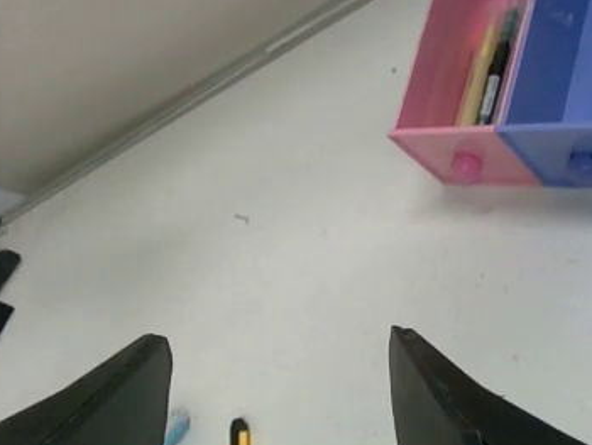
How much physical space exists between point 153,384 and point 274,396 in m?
0.377

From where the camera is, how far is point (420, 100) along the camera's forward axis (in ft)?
1.445

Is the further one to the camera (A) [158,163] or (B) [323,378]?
(A) [158,163]

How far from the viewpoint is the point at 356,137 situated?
0.545 m

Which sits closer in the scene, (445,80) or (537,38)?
(537,38)

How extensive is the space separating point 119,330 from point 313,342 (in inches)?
9.76

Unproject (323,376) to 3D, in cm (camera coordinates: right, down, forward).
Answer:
(2.0, 11.0, 47.3)

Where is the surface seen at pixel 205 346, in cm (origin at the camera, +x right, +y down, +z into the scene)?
(-7.7, 10.5, 56.4)

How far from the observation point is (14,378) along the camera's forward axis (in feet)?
2.454

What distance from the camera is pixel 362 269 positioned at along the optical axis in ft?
1.600

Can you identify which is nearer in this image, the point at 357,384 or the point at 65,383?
the point at 357,384

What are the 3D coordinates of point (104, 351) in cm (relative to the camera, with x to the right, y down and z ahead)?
(-19.0, 12.7, 65.5)

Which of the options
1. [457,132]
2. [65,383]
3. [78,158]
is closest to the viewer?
[457,132]

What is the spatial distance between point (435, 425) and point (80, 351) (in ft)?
2.097

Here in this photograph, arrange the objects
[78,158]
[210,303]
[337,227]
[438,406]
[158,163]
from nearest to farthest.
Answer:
[438,406] → [337,227] → [210,303] → [158,163] → [78,158]

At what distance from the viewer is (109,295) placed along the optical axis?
68.8 cm

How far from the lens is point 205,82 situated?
2.425 feet

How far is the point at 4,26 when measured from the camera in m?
0.684

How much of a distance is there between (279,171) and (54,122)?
375 millimetres

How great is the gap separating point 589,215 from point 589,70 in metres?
0.101

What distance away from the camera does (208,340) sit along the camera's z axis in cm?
56.4

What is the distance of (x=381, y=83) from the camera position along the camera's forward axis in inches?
21.64
